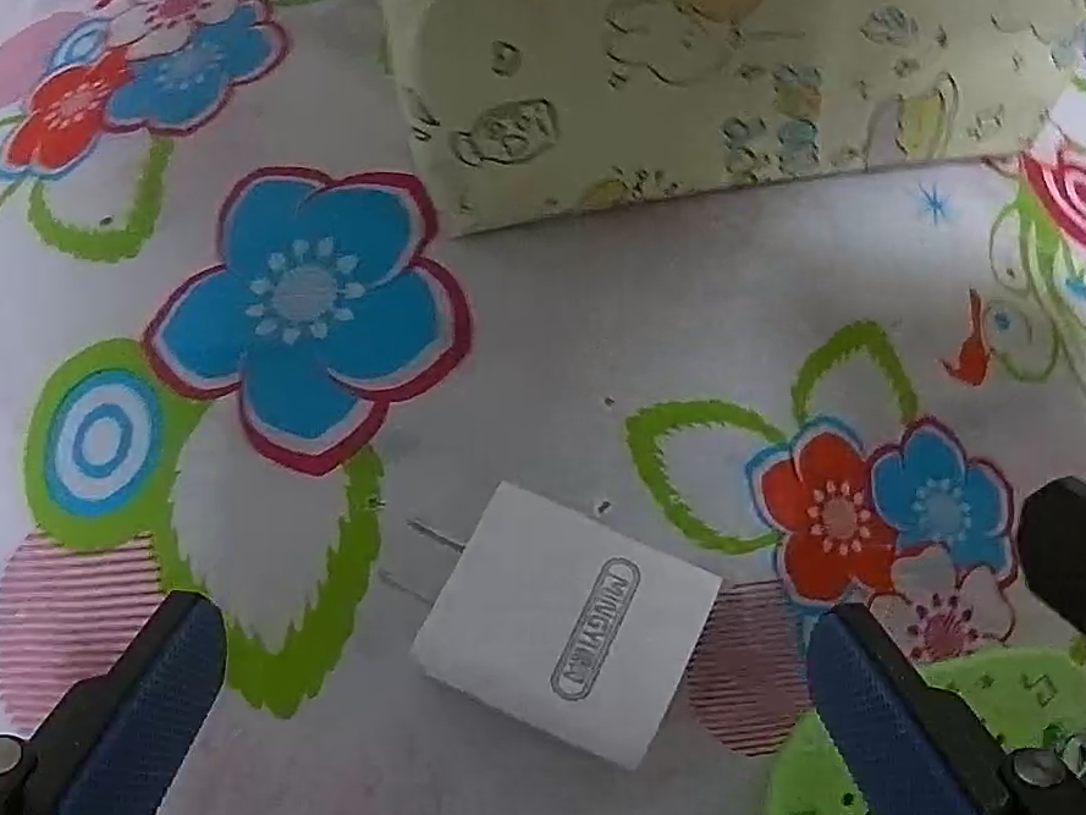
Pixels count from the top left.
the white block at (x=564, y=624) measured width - 5 cm
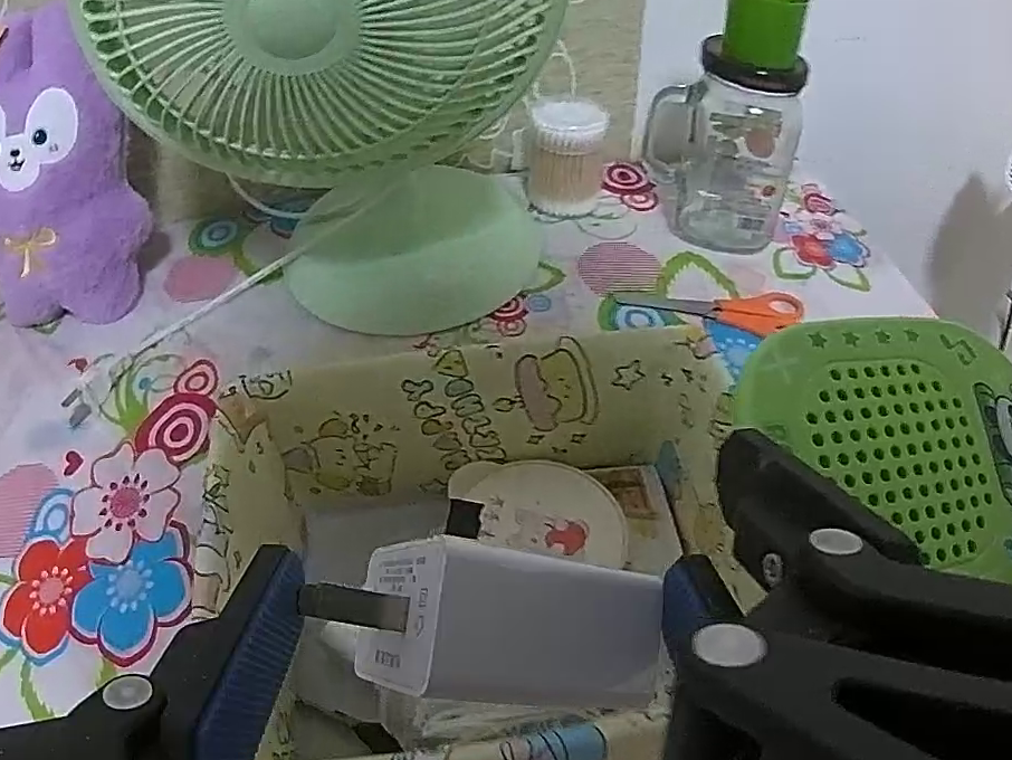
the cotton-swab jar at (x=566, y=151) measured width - 6 cm
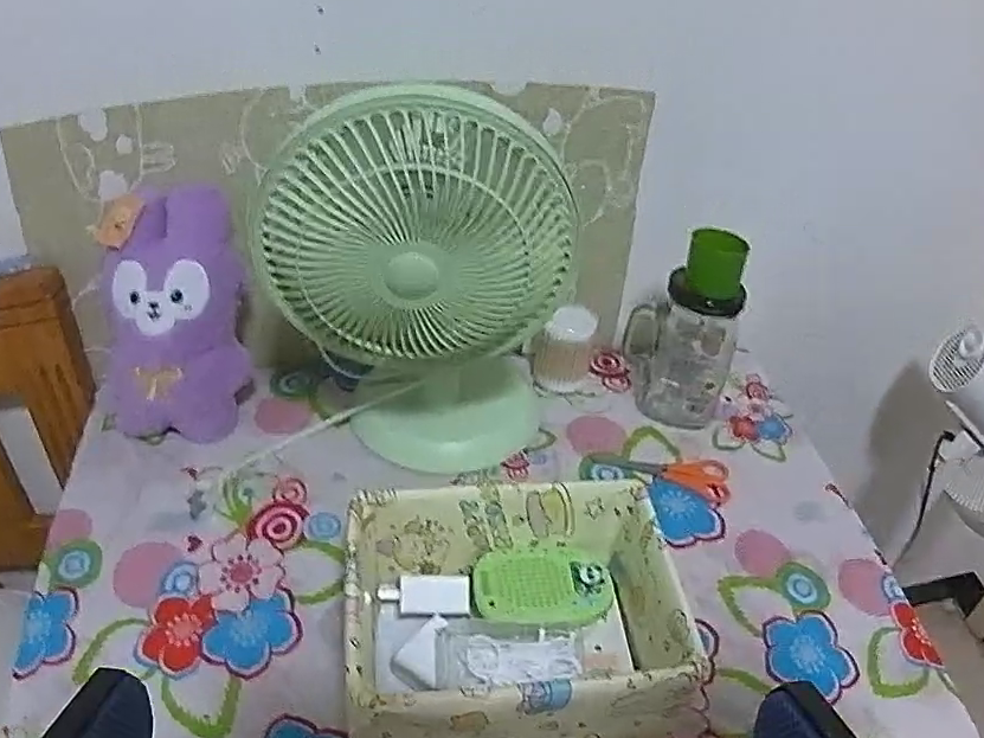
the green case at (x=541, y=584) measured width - 9 cm
